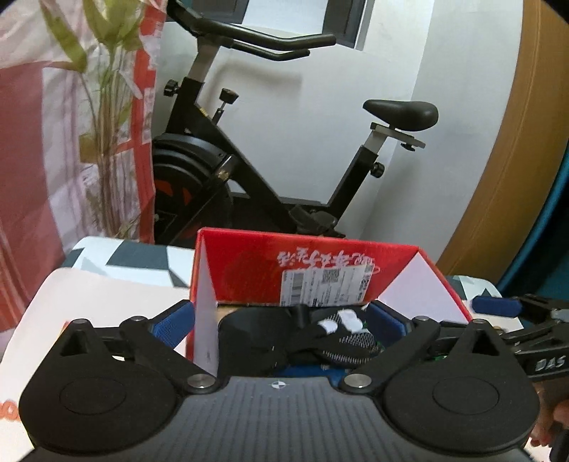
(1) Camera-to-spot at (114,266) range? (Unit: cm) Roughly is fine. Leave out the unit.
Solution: 36
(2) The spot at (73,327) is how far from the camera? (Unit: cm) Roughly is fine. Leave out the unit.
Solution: 7
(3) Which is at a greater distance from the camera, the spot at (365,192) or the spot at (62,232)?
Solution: spot at (365,192)
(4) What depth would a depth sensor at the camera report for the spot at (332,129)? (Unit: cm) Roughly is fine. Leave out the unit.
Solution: 98
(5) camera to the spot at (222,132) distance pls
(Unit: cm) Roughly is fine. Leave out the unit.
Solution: 73
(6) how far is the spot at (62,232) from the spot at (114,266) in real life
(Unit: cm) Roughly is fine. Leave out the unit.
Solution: 11
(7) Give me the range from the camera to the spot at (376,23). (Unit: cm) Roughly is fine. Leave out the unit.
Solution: 72
